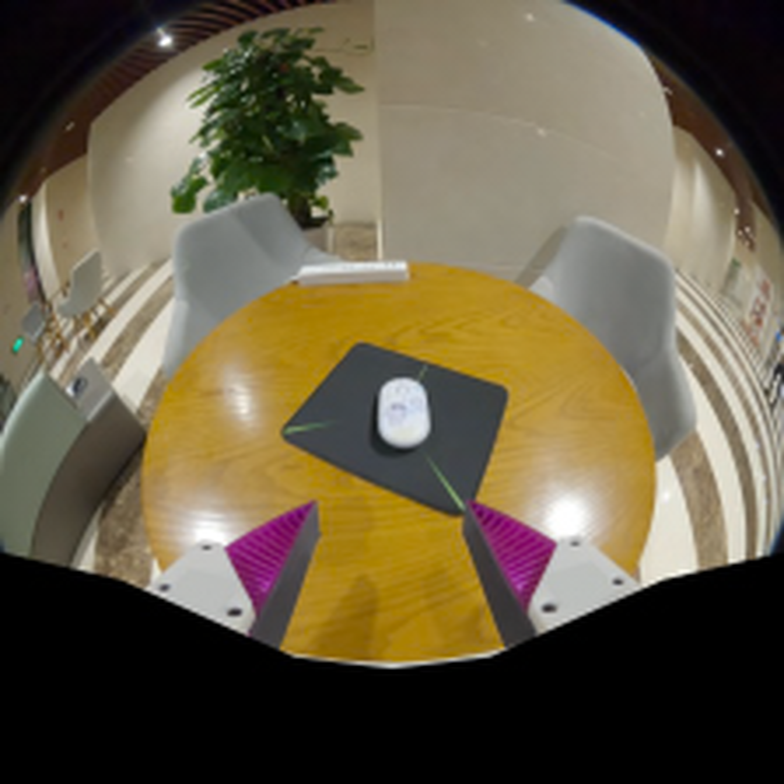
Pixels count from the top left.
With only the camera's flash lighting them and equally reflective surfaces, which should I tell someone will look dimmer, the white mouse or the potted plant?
the potted plant
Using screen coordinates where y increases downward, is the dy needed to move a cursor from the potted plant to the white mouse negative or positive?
positive
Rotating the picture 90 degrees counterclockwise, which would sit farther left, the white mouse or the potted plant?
the potted plant
